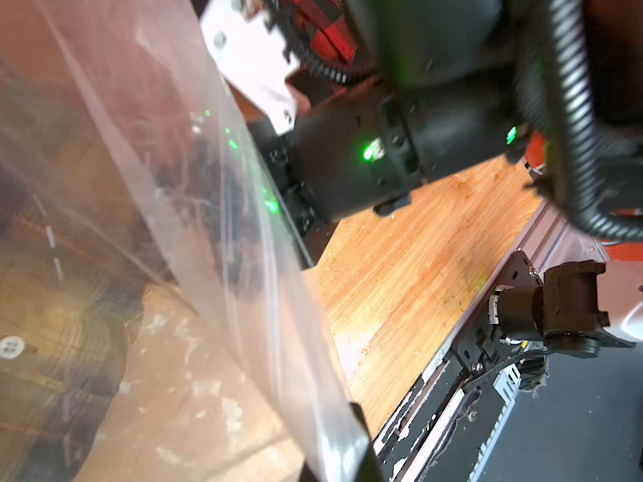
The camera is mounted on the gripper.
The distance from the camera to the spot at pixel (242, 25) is 6.1 in.
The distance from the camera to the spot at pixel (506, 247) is 19.3 in.
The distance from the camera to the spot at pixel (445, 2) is 3.6 in.
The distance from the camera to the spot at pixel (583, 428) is 19.0 in.
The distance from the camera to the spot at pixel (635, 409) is 21.6 in.
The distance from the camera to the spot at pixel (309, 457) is 3.0 in.
